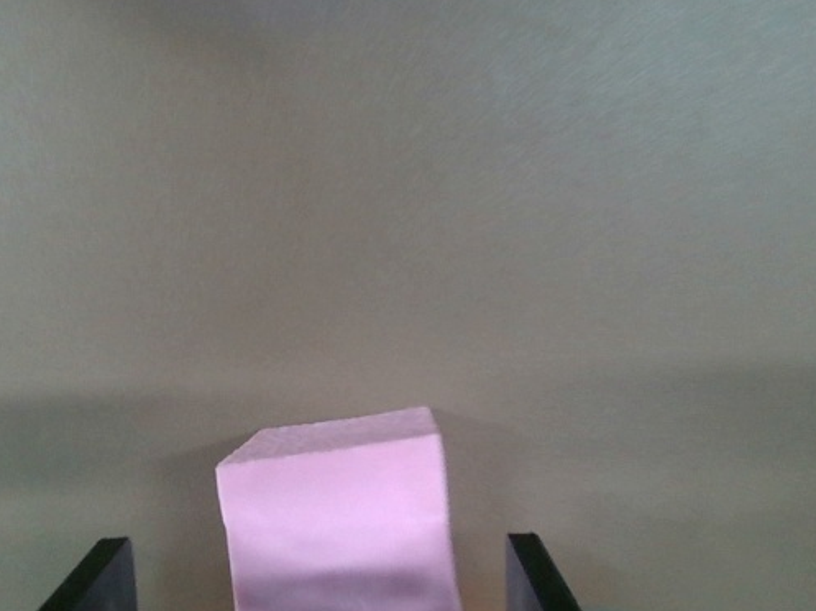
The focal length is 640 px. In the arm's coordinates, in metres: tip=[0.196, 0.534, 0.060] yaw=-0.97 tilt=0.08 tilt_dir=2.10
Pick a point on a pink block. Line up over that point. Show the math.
Pink block: pixel (334, 506)
Going straight down, the gripper lands at: (324, 541)
Gap right in the picture ≈ 0.003 m
Gap up in the picture ≈ 0.009 m
Picture right, in the arm's axes = (cos(yaw), sin(yaw)) = (cos(-0.97), sin(-0.97)) = (0.565, -0.825)
Picture up, in the arm's axes = (-sin(yaw), cos(yaw)) = (0.825, 0.565)
Move = gap right × picture right + gap up × picture up = 0.003 × (0.565, -0.825) + 0.009 × (0.825, 0.565) = (0.009, 0.003) m
Target = tip + move = (0.196, 0.534) + (0.009, 0.003) = (0.205, 0.537) m
Distance to move = √(0.009² + 0.003²) = 0.009 m
Lined up to begin with (within 0.02 m)? 0.009 < 0.02, so yes
